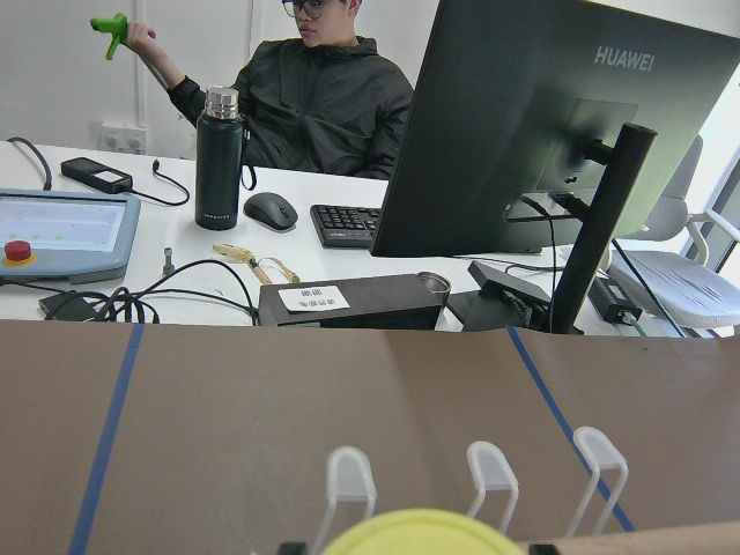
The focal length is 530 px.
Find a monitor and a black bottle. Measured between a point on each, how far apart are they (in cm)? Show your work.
Monitor: at (527, 81), depth ≈ 57.8 cm
Black bottle: at (220, 126), depth ≈ 81.3 cm
Offset across the image ≈ 39.9 cm
Depth offset = 81.3 − 57.8 = 23.5 cm
Total distance = √(offset across the image² + depth offset²) = √(39.9² + 23.5²) = 46.3 cm
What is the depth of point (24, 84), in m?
2.042
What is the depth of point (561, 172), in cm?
68.8
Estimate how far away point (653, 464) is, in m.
0.487
